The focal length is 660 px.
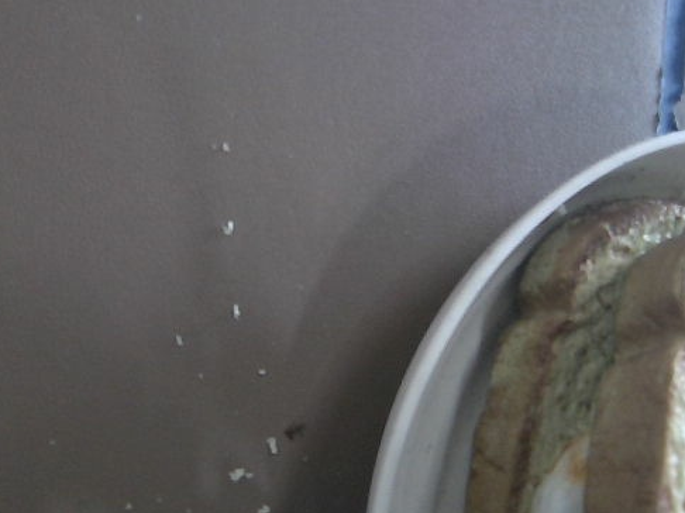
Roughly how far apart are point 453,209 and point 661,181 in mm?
55

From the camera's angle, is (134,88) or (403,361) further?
(403,361)

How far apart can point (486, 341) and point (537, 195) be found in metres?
0.044

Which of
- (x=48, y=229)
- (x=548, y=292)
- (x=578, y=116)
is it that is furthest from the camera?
(x=578, y=116)

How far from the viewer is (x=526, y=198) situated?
178 millimetres

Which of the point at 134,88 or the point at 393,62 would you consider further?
the point at 393,62

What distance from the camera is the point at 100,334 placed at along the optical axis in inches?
5.49

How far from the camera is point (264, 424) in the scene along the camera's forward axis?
0.154 meters

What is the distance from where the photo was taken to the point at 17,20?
0.129 m

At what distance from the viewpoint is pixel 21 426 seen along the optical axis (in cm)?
13.5

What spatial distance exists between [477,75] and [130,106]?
0.087 metres

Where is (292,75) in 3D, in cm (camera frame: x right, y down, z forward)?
(-1.2, -4.2, 15.2)

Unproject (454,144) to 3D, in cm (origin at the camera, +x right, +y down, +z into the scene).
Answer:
(2.9, -2.9, 16.9)

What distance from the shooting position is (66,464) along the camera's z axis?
0.138 meters

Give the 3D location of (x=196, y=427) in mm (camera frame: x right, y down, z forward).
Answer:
(-33, 39, 148)

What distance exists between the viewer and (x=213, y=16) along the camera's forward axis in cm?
14.4

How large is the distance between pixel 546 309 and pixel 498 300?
0.044 ft

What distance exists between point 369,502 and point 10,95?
0.121 metres

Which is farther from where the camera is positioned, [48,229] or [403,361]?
[403,361]

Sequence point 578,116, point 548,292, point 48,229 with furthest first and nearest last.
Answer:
1. point 578,116
2. point 548,292
3. point 48,229

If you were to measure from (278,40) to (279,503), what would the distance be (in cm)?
10.9

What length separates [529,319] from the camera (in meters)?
0.159

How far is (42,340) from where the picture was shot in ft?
0.444
